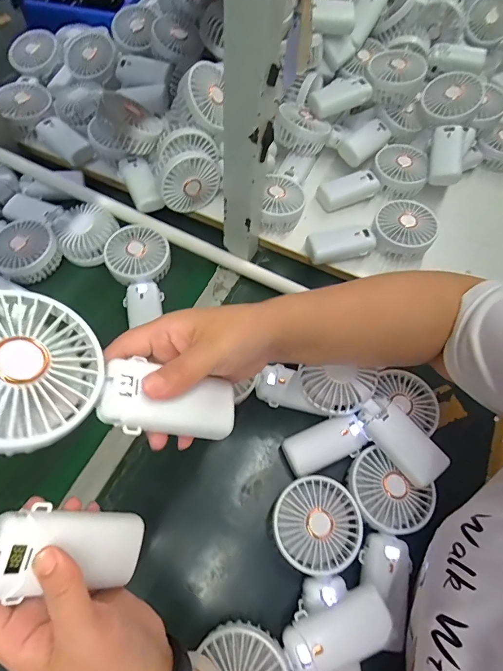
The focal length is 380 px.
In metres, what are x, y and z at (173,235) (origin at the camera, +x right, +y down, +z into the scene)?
(-0.112, -0.143, 0.551)

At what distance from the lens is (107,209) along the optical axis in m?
0.554

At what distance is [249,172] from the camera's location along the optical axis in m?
0.421

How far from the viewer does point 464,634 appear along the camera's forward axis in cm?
23.5

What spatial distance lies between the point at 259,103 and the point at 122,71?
43.9 centimetres

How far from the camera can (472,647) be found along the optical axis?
228mm

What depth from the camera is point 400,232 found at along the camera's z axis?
54.2 centimetres

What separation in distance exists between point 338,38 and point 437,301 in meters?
0.496

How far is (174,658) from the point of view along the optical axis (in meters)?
0.241

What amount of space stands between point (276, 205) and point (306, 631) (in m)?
0.489

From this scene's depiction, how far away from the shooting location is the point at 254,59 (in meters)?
0.318

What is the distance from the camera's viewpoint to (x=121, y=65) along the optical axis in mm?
641

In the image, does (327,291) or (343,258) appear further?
(343,258)

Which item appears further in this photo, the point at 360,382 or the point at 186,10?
the point at 186,10

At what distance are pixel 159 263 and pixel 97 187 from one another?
0.214 metres

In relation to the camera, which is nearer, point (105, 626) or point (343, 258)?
point (105, 626)

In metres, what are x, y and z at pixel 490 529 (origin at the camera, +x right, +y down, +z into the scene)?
(0.159, 0.130, 0.255)

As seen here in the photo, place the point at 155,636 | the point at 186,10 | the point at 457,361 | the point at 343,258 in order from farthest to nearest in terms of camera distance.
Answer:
the point at 186,10 → the point at 343,258 → the point at 457,361 → the point at 155,636

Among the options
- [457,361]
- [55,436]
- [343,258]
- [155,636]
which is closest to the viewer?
[55,436]

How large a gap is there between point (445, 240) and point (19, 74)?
774 mm

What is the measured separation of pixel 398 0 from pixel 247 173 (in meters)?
0.480

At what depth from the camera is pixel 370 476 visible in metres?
0.401

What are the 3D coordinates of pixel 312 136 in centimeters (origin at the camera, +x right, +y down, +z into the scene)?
(9.0, -29.4, 57.2)
